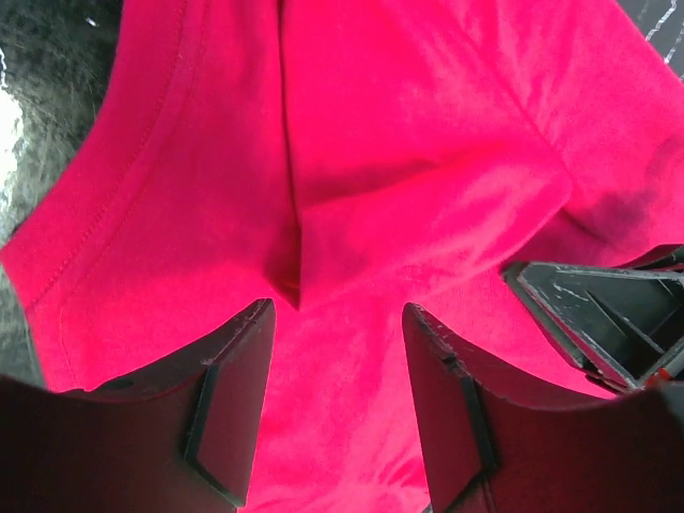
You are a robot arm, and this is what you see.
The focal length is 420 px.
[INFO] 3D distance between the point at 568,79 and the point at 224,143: 0.18 meters
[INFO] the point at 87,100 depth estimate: 0.13 meters
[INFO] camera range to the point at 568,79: 0.21 meters
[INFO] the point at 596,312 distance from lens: 0.22 meters
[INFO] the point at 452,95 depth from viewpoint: 0.18 meters
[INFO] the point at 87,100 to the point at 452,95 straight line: 0.14 meters
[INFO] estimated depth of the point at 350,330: 0.21 meters
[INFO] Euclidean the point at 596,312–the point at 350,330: 0.13 meters
